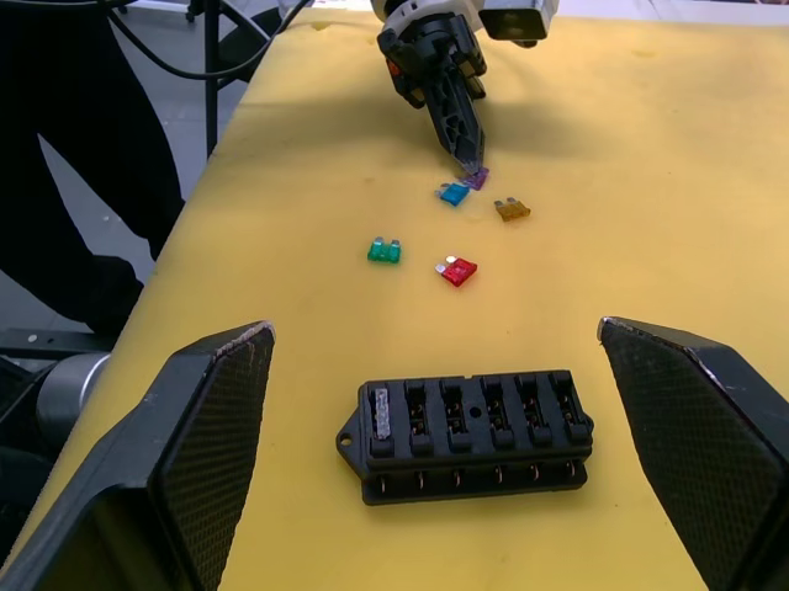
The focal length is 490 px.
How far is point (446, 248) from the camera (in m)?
0.282
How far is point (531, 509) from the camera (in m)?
0.193
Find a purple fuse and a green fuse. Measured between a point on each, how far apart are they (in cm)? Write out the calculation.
Purple fuse: at (475, 181), depth ~ 31.8 cm
Green fuse: at (382, 253), depth ~ 27.2 cm
Gap across the image ~ 7.8 cm
Depth gap = 31.8 - 27.2 = 4.6 cm
Total distance = sqrt(gap across the image**2 + depth gap**2) = sqrt(7.8**2 + 4.6**2) = 9.1 cm
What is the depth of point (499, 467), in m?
0.186
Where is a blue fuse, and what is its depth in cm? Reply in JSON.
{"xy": [453, 193], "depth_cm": 30.6}
